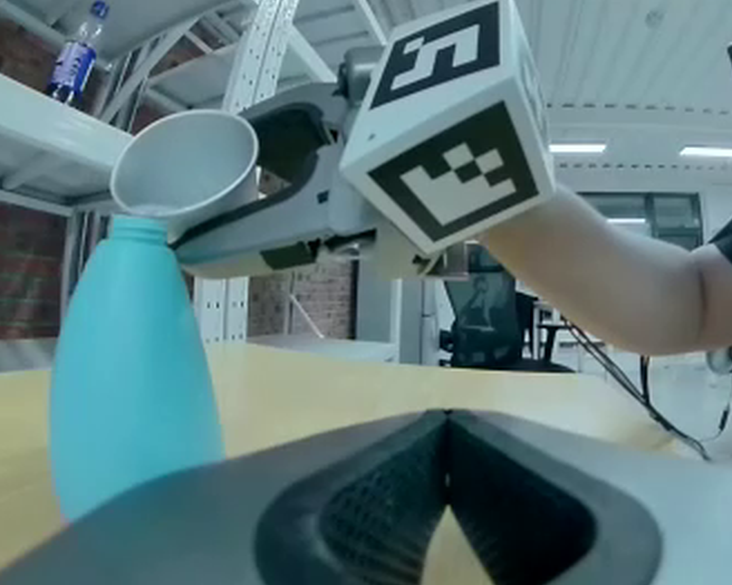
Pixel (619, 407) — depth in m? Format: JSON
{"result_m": 0.282}

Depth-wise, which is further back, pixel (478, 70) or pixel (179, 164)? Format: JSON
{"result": "pixel (179, 164)"}

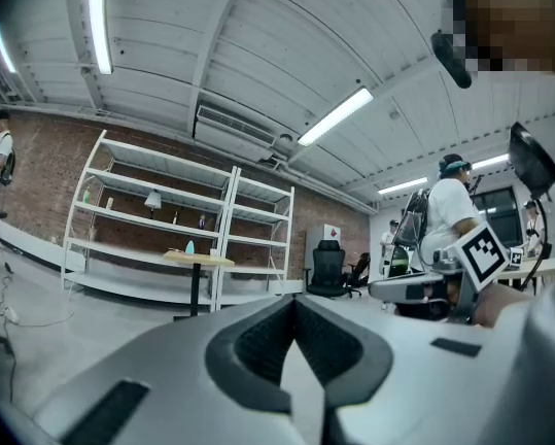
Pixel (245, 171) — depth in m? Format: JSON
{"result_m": 2.952}

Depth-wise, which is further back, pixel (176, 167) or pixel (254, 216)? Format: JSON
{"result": "pixel (254, 216)"}

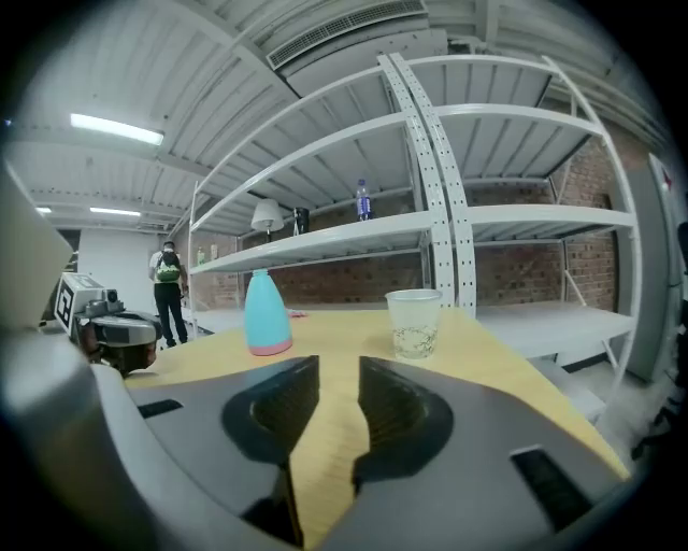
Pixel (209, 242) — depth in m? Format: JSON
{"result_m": 2.189}

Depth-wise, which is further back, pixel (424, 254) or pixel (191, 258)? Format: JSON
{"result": "pixel (191, 258)"}

